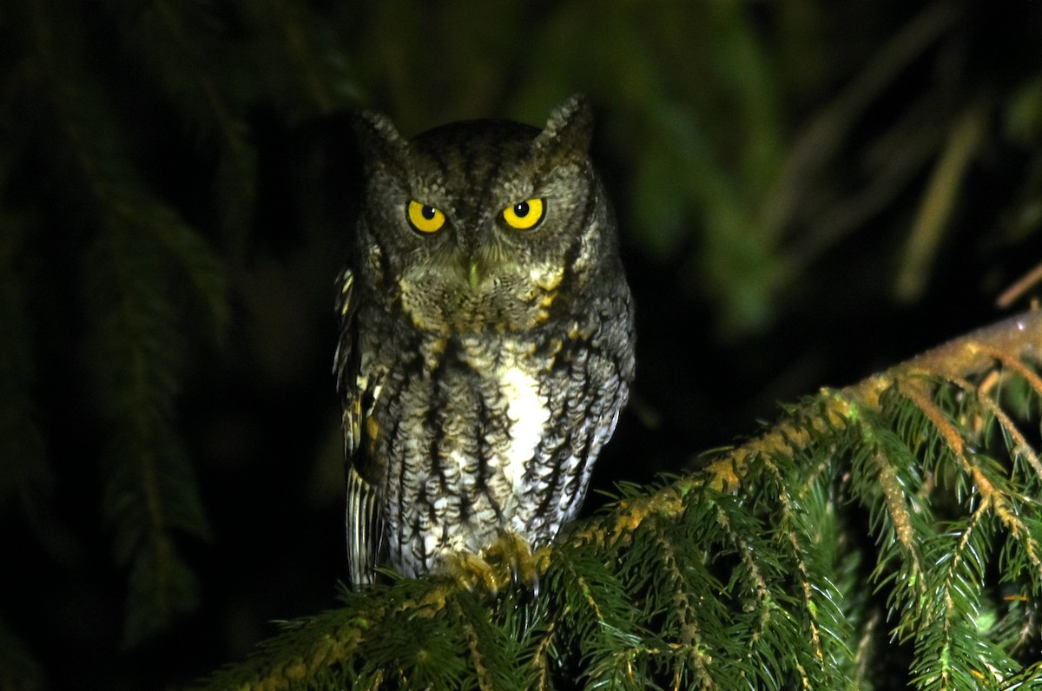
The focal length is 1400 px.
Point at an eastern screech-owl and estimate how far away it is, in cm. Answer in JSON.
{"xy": [478, 338], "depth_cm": 52.0}
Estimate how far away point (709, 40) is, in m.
0.690
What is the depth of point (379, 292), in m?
0.536
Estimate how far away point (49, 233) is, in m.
0.535
